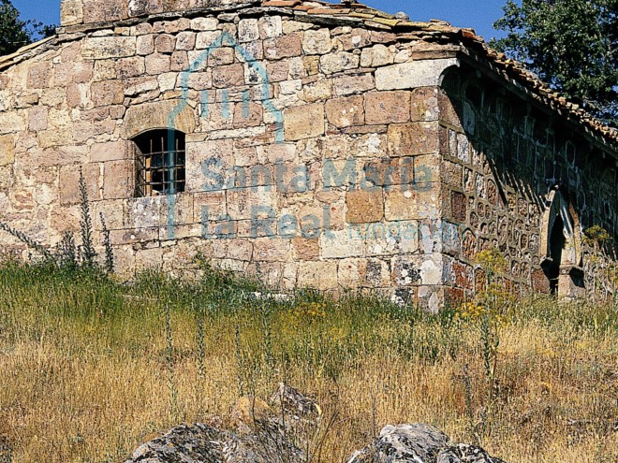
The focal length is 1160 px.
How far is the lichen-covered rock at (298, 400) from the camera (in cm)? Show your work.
Edges: (274, 392), (316, 419)
True size ≈ 34.9 cm
Size in the image = √((316 − 274)² + (419 − 392)²) = 50 px
Distance = focal length × true size / size in the image = 1160 × 34.9 / 50 = 809.7 cm
